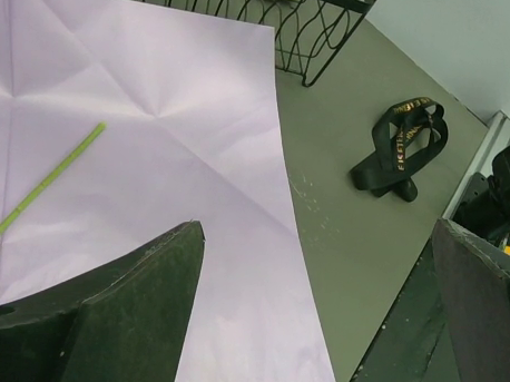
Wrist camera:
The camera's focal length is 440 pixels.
the black ribbon at pixel (385,172) lateral offset from jaws (m; count right as positive) = 0.09
remaining gripper advance to the black ribbon at pixel (385,172) (m) = 0.29
